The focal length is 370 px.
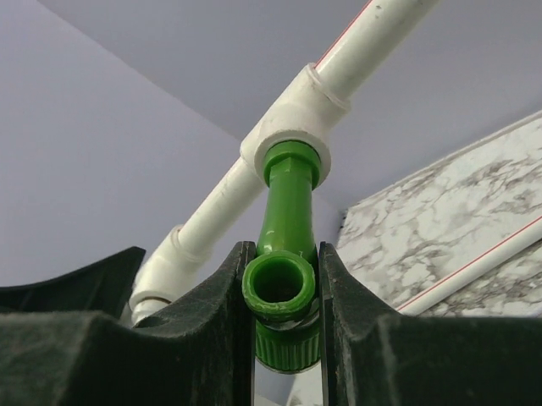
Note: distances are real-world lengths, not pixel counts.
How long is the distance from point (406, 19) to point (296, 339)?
0.465 ft

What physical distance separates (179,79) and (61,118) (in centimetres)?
24.8

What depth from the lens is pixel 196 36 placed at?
724 mm

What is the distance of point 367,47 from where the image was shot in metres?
0.168

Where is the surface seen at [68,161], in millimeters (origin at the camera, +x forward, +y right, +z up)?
(713, -375, 76)

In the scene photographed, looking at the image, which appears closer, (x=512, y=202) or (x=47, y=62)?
(x=512, y=202)

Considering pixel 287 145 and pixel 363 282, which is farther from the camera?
pixel 363 282

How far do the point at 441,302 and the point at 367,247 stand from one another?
261 mm

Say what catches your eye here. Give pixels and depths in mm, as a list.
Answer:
- bright green bent plastic faucet [287, 203]: 142 mm
- white plastic tee fitting [293, 118]: 175 mm
- red-striped white pipe [369, 34]: 165 mm
- marbled tabletop [492, 194]: 557 mm

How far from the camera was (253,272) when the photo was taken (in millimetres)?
112

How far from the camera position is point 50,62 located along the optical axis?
0.765 meters

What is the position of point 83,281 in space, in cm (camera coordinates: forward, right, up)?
(29.3, -14.3, -6.0)

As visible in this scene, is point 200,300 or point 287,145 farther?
point 287,145

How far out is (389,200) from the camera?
31.73 inches

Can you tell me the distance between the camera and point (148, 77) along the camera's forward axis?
868 mm

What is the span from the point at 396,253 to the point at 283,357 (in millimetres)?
611

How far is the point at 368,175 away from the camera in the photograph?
85.7 centimetres

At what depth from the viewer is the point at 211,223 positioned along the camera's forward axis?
241 mm
